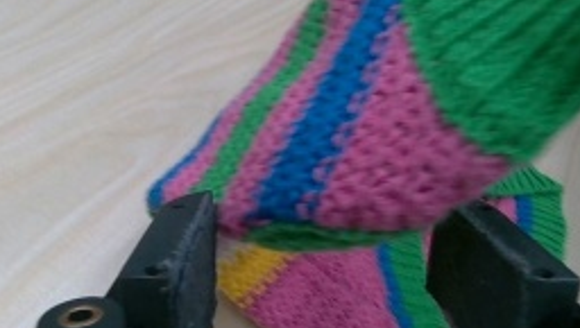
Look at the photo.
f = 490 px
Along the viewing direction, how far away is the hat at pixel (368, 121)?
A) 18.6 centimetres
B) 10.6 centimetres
B
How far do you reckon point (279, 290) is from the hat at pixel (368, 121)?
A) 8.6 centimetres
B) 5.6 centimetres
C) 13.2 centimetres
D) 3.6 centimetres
A
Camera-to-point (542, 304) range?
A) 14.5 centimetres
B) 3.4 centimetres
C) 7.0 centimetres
C
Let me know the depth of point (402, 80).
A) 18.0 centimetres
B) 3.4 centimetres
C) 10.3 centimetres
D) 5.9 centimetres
C
